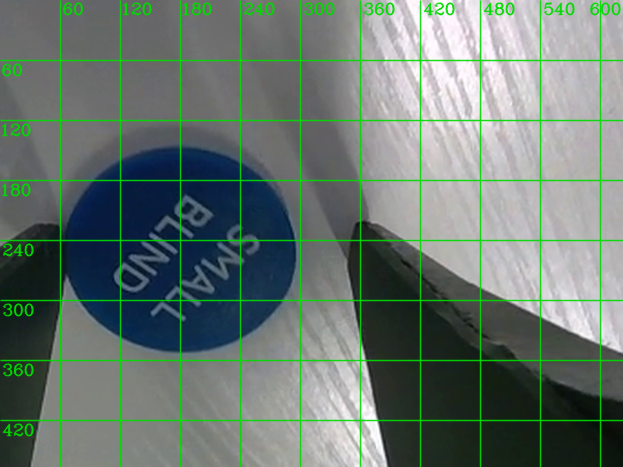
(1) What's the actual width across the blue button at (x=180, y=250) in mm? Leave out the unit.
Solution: 48
